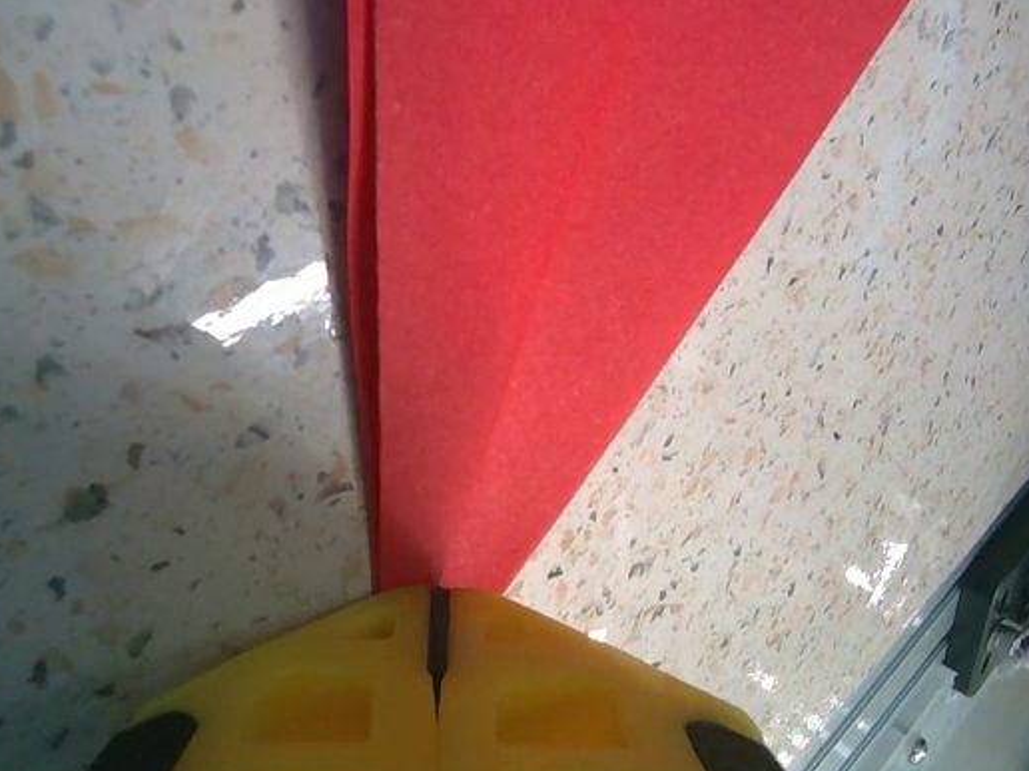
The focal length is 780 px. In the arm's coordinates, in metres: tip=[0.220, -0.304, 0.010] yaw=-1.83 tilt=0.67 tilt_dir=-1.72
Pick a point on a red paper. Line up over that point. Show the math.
Red paper: pixel (621, 52)
Spot straight below the gripper: (426, 618)
Error right in the image ~ 0.026 m
Error up in the image ~ 0.064 m
Image right, in the arm's axes = (cos(yaw), sin(yaw)) = (cos(-1.83), sin(-1.83)) = (-0.256, -0.967)
Image up, in the arm's axes = (-sin(yaw), cos(yaw)) = (0.967, -0.256)
Move = error right * image right + error up * image up = 0.026 * (-0.256, -0.967) + 0.064 * (0.967, -0.256) = (0.055, -0.042) m
Goal = tip + move = (0.220, -0.304) + (0.055, -0.042) = (0.275, -0.346) m
Distance to move = sqrt(0.055**2 + (-0.042)**2) = 0.069 m
Lined up to begin with (within 0.02 m)? 0.069 >= 0.02, so no
